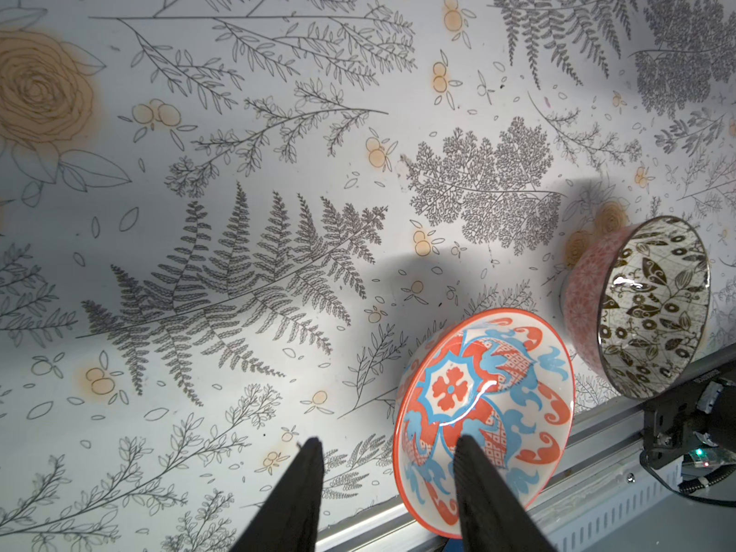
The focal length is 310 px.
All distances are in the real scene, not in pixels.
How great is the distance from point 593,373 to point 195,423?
1.015ft

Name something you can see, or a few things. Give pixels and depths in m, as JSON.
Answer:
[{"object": "black-and-white floral bowl", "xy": [651, 305], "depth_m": 0.239}, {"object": "red-and-blue medallion bowl", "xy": [484, 406], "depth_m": 0.218}]

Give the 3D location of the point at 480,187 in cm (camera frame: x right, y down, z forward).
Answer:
(7.8, -5.7, 21.0)

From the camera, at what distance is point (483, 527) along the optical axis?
6.6 centimetres

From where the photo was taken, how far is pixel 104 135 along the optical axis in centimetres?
14.7

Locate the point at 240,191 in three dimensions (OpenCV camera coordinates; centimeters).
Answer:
(-6.6, -4.2, 16.6)

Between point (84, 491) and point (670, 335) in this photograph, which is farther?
point (670, 335)

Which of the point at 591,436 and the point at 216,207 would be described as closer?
the point at 216,207

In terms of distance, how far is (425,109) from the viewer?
0.627 ft

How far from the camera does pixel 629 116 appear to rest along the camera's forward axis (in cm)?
24.5

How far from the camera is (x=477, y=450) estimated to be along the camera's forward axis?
0.081m

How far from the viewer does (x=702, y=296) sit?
21.5 centimetres

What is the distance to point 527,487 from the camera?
18.7cm

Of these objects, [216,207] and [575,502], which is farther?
[575,502]

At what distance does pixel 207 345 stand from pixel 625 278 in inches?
12.12

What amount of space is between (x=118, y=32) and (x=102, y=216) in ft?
0.253

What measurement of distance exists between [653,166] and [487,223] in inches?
7.25

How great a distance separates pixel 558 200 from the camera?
0.762 feet
